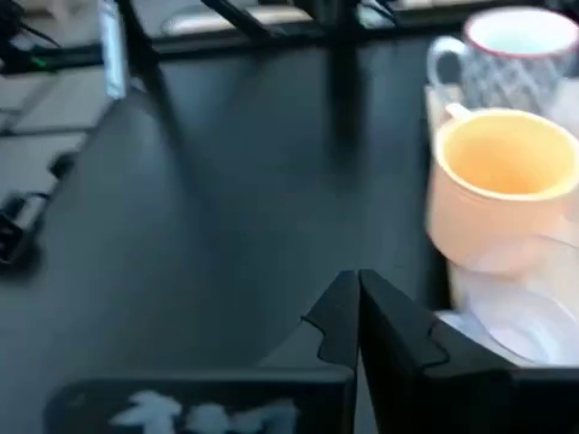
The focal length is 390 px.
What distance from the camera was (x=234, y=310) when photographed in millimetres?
329

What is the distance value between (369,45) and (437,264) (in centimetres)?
37.6

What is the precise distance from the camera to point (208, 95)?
1.779 ft

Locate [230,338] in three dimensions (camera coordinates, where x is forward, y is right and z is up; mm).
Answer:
(312, -45, -95)

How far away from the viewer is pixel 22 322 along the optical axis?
0.36 metres

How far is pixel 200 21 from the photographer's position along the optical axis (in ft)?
2.15

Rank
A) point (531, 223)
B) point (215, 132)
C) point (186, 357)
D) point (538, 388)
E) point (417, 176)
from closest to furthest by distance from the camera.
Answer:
point (538, 388), point (531, 223), point (186, 357), point (417, 176), point (215, 132)

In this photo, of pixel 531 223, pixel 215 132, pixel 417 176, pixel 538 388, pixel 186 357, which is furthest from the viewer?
pixel 215 132

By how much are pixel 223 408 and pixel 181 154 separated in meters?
0.46

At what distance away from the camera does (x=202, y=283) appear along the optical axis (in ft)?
1.16

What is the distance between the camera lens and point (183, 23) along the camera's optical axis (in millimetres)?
662

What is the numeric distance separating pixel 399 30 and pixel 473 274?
0.43 meters

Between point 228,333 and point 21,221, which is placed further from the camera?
point 21,221

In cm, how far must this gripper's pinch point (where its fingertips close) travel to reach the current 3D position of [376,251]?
24.2

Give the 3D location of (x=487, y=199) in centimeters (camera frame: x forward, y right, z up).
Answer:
(21.4, 11.1, 1.0)

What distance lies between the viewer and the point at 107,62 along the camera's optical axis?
591mm

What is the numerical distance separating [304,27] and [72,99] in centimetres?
35.2

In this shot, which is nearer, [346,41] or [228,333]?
[228,333]

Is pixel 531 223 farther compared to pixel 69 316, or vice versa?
pixel 69 316

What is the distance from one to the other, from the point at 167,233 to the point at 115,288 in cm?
6.8

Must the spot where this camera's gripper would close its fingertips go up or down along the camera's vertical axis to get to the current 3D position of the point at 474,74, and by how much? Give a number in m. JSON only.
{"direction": "up", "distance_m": 0.124}

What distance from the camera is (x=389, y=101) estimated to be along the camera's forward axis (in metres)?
0.47

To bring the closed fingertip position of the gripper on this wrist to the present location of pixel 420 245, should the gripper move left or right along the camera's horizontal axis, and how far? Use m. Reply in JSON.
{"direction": "right", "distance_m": 0.095}

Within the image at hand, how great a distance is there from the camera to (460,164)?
0.897 ft

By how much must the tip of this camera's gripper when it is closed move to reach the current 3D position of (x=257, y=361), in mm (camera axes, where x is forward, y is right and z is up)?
(186, -42, -87)

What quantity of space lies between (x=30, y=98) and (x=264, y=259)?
49.3 centimetres

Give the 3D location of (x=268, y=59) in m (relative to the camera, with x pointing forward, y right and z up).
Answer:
(0.580, -0.030, 0.228)
